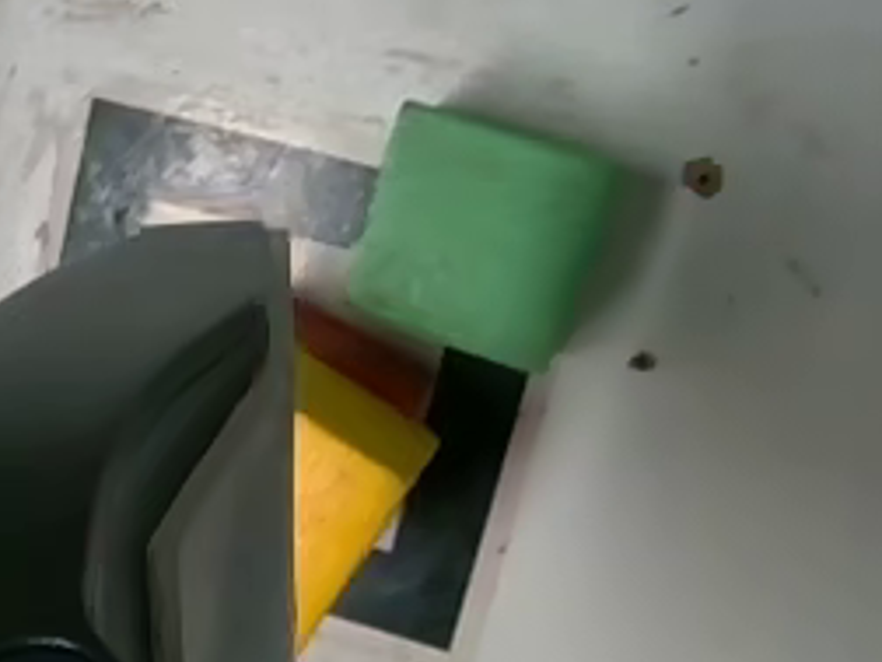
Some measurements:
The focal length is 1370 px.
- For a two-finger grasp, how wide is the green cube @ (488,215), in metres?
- About 0.040 m.
